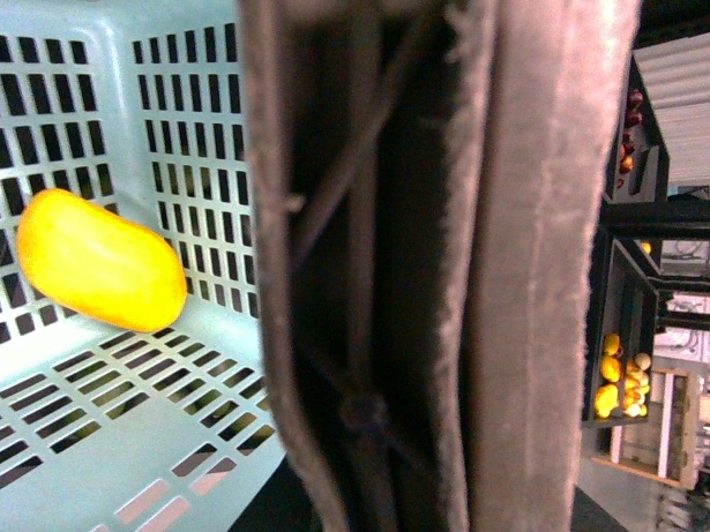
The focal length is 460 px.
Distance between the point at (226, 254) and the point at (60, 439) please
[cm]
13.5 centimetres
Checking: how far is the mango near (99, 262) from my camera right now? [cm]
25.1 centimetres
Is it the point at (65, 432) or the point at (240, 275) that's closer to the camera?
the point at (65, 432)
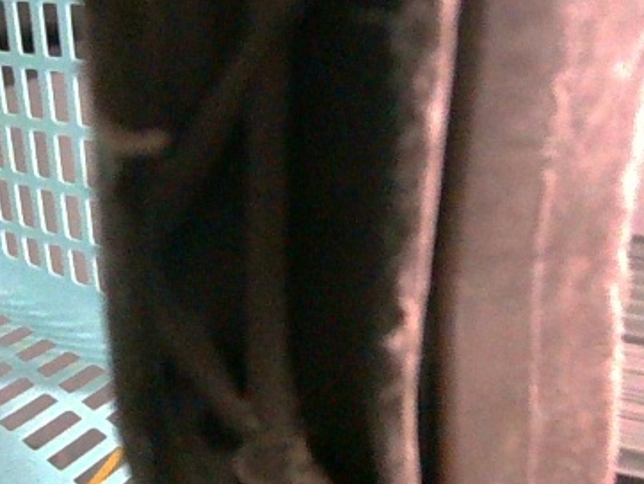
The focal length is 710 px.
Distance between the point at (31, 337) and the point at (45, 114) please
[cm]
10.4 centimetres
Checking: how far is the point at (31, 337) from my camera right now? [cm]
32.2 centimetres
